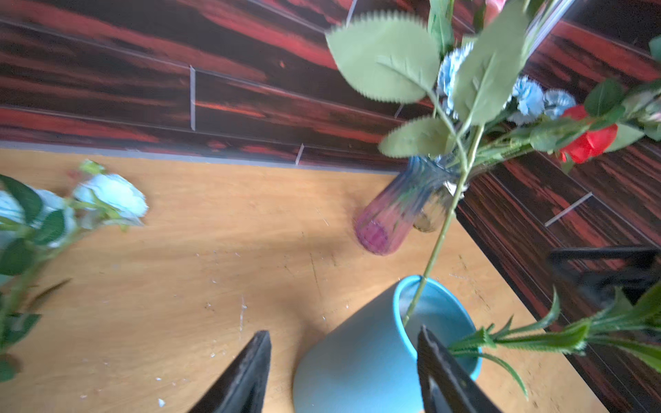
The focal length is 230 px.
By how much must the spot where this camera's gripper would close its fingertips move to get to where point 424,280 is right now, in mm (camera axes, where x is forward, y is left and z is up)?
(85, -67, -1)

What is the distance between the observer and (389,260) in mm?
483

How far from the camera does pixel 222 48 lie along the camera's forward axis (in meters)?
0.349

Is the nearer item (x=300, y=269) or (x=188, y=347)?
(x=188, y=347)

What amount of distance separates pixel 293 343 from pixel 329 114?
420 mm

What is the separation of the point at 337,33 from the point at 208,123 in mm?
385

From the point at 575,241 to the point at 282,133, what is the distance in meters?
0.710

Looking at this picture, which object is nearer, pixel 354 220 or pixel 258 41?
pixel 258 41

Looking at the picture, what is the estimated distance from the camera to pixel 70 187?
31.2cm

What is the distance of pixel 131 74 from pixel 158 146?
0.117 m

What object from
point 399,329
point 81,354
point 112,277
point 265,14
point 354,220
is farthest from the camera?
point 354,220

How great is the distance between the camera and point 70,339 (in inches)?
8.99

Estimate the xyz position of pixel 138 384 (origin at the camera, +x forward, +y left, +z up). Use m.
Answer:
(0.228, 0.198, -0.163)

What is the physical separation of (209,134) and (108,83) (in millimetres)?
141

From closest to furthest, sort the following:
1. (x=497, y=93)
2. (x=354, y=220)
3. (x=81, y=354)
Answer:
(x=497, y=93) < (x=81, y=354) < (x=354, y=220)

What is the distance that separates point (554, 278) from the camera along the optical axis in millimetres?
573

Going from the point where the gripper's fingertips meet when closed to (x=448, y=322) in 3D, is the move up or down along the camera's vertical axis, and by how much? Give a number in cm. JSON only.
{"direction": "down", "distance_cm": 3.3}

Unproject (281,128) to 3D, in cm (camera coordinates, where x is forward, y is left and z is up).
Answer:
(49.0, 11.9, 16.0)

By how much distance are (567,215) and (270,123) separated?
70.8cm

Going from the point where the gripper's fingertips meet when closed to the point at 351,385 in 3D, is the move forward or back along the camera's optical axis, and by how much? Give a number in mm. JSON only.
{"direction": "forward", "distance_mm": 81}

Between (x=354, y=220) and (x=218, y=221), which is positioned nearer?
(x=218, y=221)

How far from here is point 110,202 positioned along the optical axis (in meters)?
0.282

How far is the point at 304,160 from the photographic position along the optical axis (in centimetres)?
57.6

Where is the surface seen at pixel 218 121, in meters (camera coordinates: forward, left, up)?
(0.425, 0.221, 0.151)

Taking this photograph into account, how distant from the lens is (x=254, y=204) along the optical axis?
0.425 m

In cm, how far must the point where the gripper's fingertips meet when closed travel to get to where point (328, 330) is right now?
27.1

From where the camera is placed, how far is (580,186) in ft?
1.732
